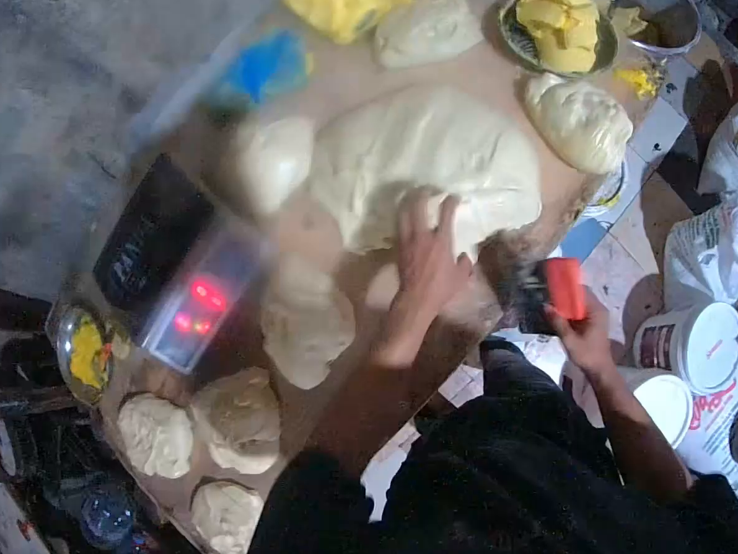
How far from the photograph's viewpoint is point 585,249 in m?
1.299

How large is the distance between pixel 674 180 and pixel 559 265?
136.5 cm

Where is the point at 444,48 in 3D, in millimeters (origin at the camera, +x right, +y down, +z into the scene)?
(128, -416, 593)

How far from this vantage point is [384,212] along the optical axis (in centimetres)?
58.7

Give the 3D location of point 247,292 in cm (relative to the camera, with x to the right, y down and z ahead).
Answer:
(-21.8, 2.9, 65.8)

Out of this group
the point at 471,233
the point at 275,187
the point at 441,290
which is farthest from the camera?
the point at 275,187

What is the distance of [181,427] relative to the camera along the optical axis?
683mm

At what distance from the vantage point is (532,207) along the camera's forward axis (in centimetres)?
56.5

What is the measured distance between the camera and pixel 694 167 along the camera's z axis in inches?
45.87

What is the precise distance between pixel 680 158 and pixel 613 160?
1222mm

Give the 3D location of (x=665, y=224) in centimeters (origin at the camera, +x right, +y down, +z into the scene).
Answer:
(121.3, -20.6, 120.5)

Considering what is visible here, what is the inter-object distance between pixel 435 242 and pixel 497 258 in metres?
0.204

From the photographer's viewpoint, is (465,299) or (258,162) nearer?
(465,299)

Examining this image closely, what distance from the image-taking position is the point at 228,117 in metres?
0.684

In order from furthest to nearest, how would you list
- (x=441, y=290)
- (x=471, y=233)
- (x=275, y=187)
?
(x=275, y=187) → (x=471, y=233) → (x=441, y=290)

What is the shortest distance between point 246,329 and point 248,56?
0.580 meters

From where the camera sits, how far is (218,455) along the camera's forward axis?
645mm

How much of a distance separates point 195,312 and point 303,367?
23.1cm

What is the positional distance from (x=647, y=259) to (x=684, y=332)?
44.8cm

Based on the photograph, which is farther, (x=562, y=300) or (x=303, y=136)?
(x=303, y=136)

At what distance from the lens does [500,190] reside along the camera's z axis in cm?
55.6

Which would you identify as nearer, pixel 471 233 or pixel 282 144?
pixel 471 233

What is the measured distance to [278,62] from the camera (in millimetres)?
694
